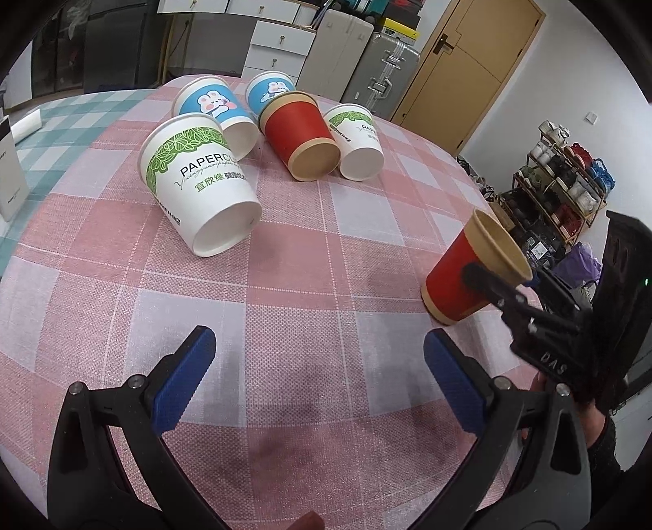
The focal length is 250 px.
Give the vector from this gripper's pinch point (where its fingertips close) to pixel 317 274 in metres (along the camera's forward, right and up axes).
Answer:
(0.058, -0.001, 0.023)

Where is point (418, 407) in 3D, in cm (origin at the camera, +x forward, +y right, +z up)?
(14.8, 7.1, -10.7)

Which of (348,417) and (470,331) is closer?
(348,417)

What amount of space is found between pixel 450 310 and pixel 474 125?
112.39 inches

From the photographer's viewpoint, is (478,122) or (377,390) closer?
(377,390)

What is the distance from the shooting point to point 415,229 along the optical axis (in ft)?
0.904

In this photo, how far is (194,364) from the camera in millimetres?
88

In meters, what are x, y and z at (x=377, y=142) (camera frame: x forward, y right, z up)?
(0.256, 0.065, 0.130)

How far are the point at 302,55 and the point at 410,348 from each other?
1.577 meters

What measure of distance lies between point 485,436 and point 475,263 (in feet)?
0.441

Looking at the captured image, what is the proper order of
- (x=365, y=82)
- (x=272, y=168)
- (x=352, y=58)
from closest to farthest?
(x=272, y=168)
(x=352, y=58)
(x=365, y=82)

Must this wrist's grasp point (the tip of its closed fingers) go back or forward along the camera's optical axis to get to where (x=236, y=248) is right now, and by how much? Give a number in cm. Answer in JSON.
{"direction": "forward", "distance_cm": 4.6}

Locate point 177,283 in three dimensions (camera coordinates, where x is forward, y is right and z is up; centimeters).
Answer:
(14.4, -9.1, -1.6)

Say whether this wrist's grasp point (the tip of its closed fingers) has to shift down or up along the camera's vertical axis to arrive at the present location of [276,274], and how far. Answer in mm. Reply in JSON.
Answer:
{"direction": "up", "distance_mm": 24}

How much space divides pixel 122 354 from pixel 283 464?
110 millimetres

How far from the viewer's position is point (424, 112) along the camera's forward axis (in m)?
1.965

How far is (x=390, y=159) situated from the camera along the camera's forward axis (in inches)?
14.71

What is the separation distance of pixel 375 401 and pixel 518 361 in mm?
217

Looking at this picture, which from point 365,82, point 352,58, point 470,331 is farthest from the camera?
point 365,82

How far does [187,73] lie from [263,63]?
0.796m

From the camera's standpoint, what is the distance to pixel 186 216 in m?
0.127

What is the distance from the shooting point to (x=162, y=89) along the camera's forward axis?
0.977ft

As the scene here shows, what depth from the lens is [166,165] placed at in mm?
127

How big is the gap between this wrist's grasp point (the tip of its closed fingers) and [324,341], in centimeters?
3.4

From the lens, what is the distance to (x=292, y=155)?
219mm

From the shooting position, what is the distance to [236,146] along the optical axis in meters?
0.214

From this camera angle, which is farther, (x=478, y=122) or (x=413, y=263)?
(x=478, y=122)
